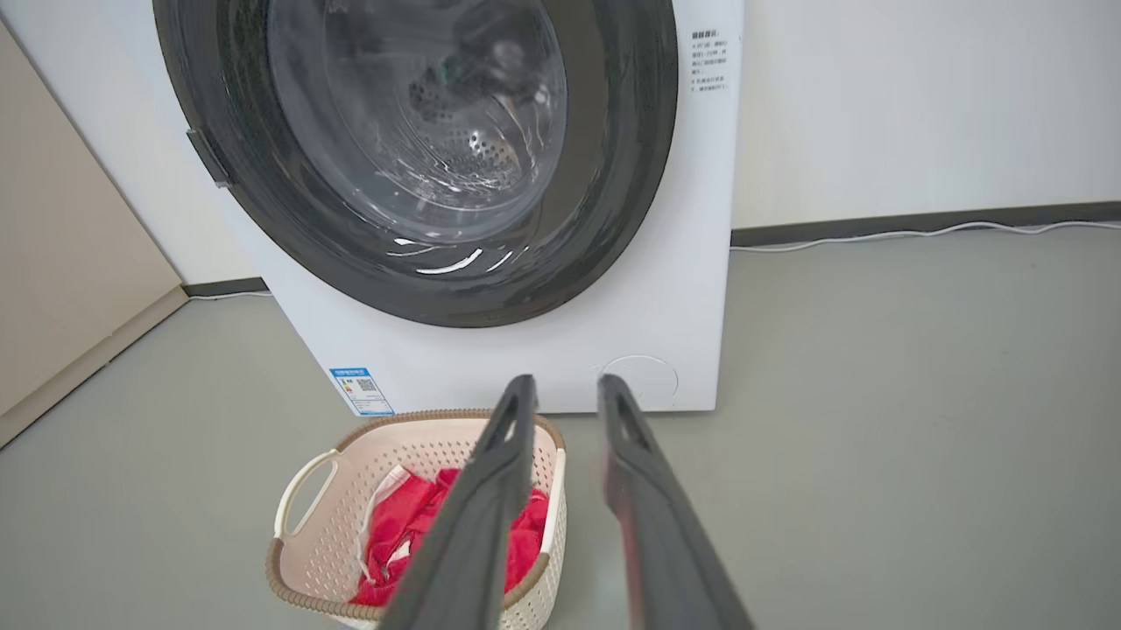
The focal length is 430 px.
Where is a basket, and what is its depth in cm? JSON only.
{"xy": [422, 440], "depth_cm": 58.4}
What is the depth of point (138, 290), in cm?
118.1
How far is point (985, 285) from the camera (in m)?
0.73
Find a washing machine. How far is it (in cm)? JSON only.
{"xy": [468, 150], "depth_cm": 49.0}
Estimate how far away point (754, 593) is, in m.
0.45
